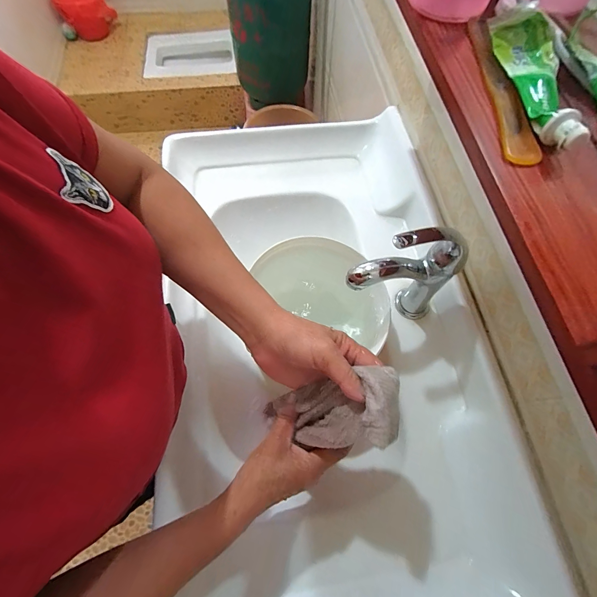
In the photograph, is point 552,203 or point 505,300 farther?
point 505,300

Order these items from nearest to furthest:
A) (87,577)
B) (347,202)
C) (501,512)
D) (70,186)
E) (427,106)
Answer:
(70,186) → (87,577) → (501,512) → (427,106) → (347,202)

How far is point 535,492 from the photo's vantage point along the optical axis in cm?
37.2

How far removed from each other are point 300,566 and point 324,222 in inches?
21.35

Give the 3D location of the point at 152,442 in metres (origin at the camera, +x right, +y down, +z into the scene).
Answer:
(-0.106, 0.106, 0.228)

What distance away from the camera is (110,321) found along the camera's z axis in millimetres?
203

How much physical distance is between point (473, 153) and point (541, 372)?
264 millimetres

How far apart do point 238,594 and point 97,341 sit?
37.2cm

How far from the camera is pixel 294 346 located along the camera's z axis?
26.5 centimetres

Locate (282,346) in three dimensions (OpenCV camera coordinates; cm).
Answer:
(-1.3, 4.2, 26.9)

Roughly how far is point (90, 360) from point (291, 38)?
142.2 cm

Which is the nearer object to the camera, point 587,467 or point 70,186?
point 70,186

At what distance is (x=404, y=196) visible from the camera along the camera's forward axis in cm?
57.2

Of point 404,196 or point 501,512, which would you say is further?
point 404,196

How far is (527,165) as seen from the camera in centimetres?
23.9

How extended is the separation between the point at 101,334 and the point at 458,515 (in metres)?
0.47

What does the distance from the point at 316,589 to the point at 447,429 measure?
0.27 metres

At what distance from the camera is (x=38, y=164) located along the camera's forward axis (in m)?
0.18

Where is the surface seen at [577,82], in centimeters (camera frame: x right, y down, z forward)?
(25.7, -19.8, 27.8)

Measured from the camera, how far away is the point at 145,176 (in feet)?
0.98

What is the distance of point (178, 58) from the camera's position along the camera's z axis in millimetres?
1891

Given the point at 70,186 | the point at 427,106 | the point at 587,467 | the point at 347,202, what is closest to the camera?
the point at 70,186

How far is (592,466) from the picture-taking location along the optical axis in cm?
30.0
